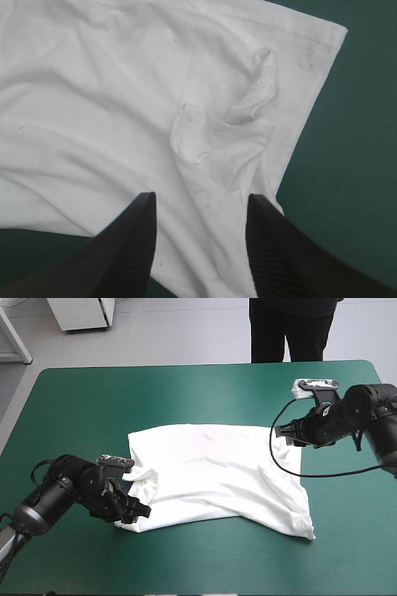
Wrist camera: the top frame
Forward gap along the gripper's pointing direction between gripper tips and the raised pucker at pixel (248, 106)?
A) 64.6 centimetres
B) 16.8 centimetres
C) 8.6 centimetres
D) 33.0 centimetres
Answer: B
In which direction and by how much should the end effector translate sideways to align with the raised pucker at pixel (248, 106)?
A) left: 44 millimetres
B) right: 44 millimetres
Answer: B
